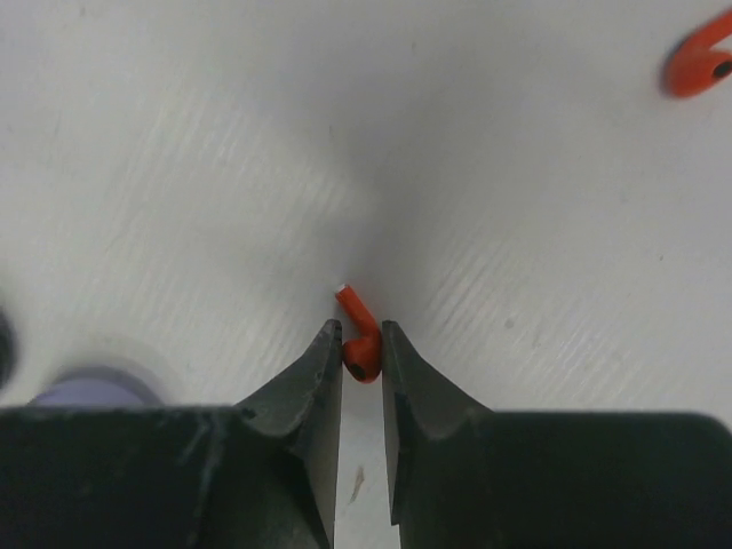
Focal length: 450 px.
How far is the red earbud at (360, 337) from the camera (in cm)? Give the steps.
True span ≈ 3.1 cm
Opposite edges: (354, 290), (367, 383)
Span in the image = √((367 − 354)² + (383 − 290)²) = 94 px
Distance = focal length × true span / span in the image = 450 × 3.1 / 94 = 14.8 cm
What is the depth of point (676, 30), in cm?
13.2
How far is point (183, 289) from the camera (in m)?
0.151
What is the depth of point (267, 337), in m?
0.154
